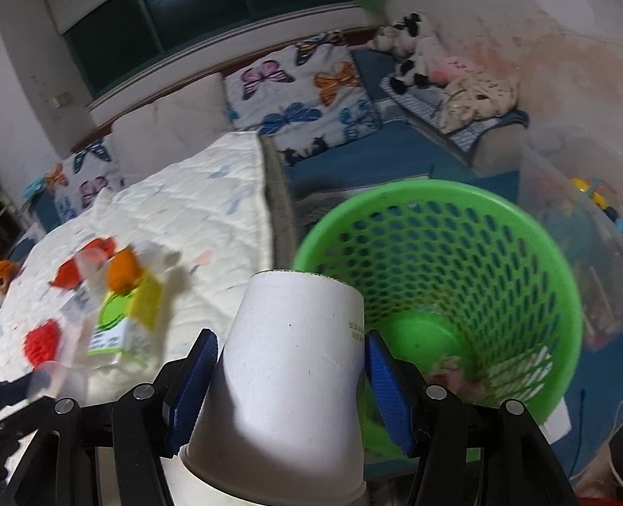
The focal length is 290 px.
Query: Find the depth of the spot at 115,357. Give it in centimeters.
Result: 18.3 centimeters
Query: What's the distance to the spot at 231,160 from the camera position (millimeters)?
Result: 482 millimeters
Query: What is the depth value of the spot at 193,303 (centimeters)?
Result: 26.2 centimeters
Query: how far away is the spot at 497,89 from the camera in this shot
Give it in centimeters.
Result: 65.4 centimeters
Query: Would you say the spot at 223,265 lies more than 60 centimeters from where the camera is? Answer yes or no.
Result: No
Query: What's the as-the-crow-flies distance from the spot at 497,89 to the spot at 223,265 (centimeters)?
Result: 93.7 centimeters
